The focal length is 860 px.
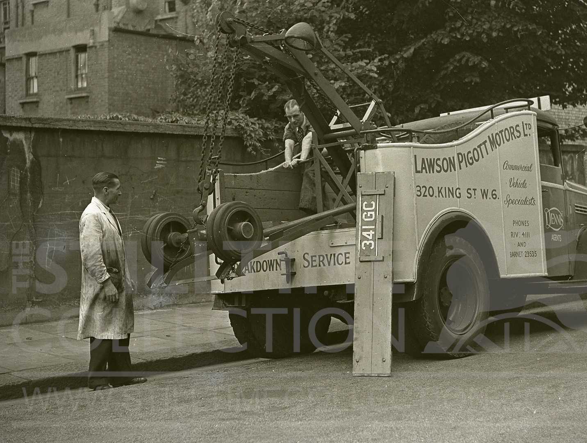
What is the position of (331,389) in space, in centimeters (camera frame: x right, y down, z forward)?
(30, 131, 673)

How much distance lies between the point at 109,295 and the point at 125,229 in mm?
4330

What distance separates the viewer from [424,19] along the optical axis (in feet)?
38.5

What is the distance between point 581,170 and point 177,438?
30.2 ft

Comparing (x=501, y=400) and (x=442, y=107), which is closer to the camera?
(x=501, y=400)

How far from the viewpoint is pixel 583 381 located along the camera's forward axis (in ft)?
21.1

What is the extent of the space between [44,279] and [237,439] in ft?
19.9

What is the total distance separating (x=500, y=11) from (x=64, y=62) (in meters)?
11.8

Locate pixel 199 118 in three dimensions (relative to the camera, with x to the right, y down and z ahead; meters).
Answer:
(-1.48, -1.62, 13.43)

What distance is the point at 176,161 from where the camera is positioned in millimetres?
12022

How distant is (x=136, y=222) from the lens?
11.6 m

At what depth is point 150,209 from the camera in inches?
462

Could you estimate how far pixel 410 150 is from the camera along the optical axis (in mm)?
7373

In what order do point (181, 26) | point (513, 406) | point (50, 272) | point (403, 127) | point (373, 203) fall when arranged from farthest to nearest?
point (181, 26), point (50, 272), point (403, 127), point (373, 203), point (513, 406)

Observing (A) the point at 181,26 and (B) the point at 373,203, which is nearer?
(B) the point at 373,203

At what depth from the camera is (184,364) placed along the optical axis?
8.41m

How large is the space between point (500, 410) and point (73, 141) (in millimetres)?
7103

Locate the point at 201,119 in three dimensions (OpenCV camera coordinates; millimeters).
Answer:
(-1416, -1582, 13258)

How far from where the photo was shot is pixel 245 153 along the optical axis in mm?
13146

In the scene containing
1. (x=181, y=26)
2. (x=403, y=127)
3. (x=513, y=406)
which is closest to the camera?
(x=513, y=406)

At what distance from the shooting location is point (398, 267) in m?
7.34

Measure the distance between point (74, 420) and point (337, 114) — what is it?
13.6 ft

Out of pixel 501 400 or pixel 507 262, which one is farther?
pixel 507 262
